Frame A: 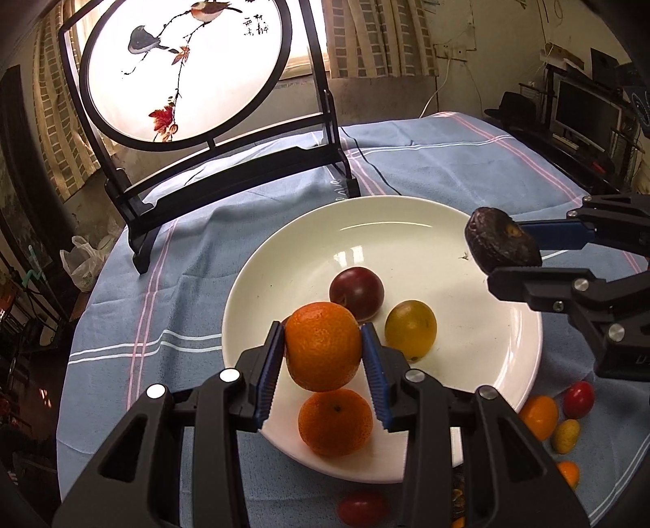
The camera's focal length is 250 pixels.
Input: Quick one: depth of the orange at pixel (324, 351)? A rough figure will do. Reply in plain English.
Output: From the viewpoint of this photo, the orange at pixel (324, 351) is 102 millimeters away.
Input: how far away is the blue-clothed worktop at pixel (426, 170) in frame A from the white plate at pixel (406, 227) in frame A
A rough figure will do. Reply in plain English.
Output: Going straight from the white plate at pixel (406, 227) in frame A to the blue-clothed worktop at pixel (426, 170) in frame A covers 172 millimeters.
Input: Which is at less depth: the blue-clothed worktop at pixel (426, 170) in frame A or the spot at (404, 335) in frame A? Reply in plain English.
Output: The nearer to the camera, of the blue-clothed worktop at pixel (426, 170) in frame A and the spot at (404, 335) in frame A, is the spot at (404, 335) in frame A.
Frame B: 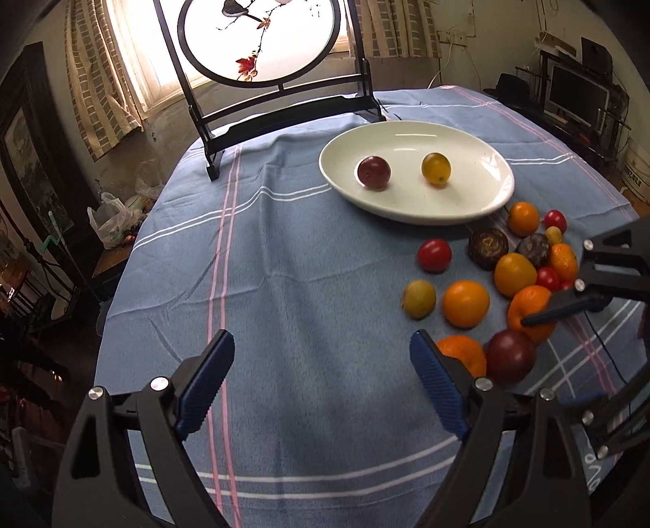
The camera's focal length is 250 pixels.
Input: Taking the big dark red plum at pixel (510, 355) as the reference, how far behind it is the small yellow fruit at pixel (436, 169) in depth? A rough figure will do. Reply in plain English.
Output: The front-to-back separation from the big dark red plum at pixel (510, 355) back to the small yellow fruit at pixel (436, 169) is 136 millimeters.
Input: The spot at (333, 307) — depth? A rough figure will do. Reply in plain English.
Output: The camera is separated from the spot at (333, 307) by 200 millimeters.
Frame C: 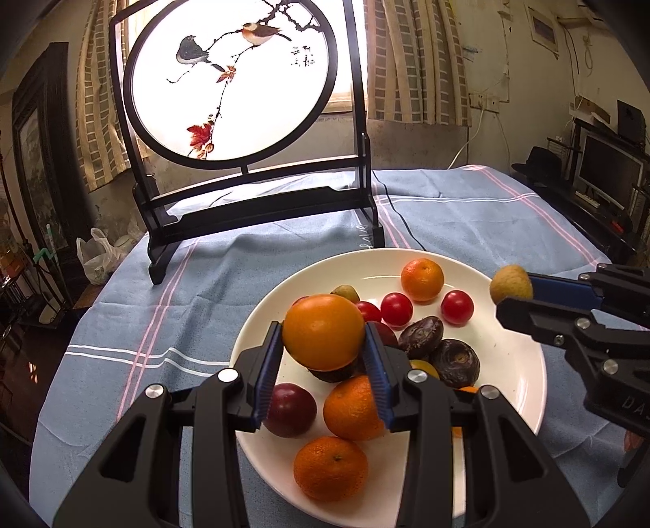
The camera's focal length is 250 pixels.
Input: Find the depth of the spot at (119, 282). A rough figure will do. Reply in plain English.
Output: The range from the camera to the spot at (119, 282) is 316 millimeters.
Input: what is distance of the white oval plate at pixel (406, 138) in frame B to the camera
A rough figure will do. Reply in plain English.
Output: Seen from the camera, the white oval plate at pixel (406, 138) in frame B lies at a depth of 347 millimeters.
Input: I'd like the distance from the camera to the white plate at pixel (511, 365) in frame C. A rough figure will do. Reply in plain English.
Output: Along the camera's viewing axis, the white plate at pixel (511, 365) in frame C is 155 millimeters out.
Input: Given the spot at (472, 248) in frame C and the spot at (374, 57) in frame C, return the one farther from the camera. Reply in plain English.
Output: Between the spot at (472, 248) in frame C and the spot at (374, 57) in frame C, the greater distance from the camera belongs to the spot at (374, 57) in frame C.
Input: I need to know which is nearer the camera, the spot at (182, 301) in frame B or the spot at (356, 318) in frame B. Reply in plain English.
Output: Between the spot at (182, 301) in frame B and the spot at (356, 318) in frame B, the one more in the foreground is the spot at (356, 318) in frame B.
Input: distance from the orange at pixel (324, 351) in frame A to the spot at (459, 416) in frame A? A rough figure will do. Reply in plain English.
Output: distance from the orange at pixel (324, 351) in frame A to the spot at (459, 416) in frame A is roughly 61 millimeters
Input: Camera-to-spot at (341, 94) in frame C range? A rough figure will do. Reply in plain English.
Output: Looking through the camera, the spot at (341, 94) in frame C is about 831 millimeters away.
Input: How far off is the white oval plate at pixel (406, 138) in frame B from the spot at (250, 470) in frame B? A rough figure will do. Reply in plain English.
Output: The straight-line distance between the spot at (250, 470) in frame B and the white oval plate at pixel (406, 138) in frame B is 452 millimeters.
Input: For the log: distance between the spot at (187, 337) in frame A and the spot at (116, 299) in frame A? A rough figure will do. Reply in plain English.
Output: Between the spot at (187, 337) in frame A and the spot at (116, 299) in frame A, the distance is 176 millimeters.
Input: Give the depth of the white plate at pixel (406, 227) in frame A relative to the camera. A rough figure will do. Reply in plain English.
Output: The estimated depth of the white plate at pixel (406, 227) in frame A from the camera is 247 millimeters.
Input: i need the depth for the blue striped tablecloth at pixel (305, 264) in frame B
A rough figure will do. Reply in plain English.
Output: Seen from the camera, the blue striped tablecloth at pixel (305, 264) in frame B lies at a depth of 234 millimeters.
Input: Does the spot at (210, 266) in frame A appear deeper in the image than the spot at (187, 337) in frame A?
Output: yes
